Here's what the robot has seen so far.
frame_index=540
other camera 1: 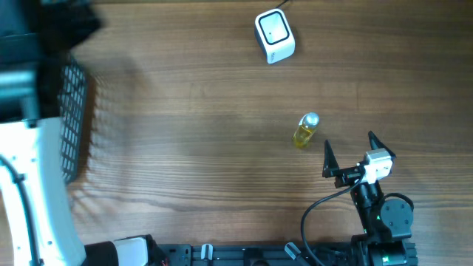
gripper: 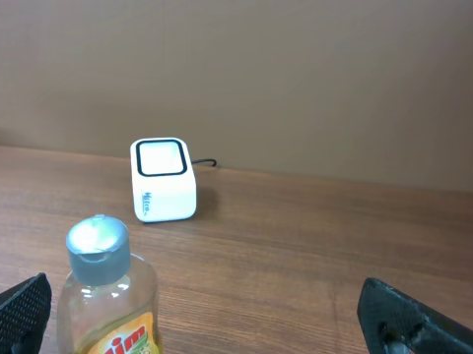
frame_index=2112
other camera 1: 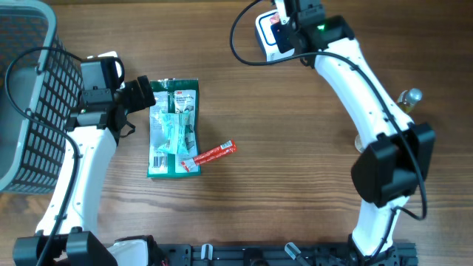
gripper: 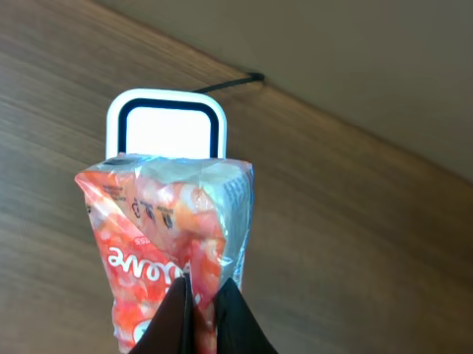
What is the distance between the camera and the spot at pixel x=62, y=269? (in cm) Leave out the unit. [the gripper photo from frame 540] 35.6
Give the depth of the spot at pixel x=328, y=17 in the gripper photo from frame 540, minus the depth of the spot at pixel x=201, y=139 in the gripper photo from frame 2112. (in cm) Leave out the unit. 28.3
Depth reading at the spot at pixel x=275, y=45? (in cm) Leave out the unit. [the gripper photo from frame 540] 55.0
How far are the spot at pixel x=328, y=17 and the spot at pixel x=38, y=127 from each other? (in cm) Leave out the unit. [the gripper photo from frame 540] 61.8
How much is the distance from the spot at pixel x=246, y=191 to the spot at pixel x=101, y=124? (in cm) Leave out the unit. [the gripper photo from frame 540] 33.9
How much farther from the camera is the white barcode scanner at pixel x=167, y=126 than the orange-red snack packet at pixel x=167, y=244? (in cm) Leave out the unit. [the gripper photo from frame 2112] 14.5
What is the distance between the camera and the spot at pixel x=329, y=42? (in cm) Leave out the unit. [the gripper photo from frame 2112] 30.4
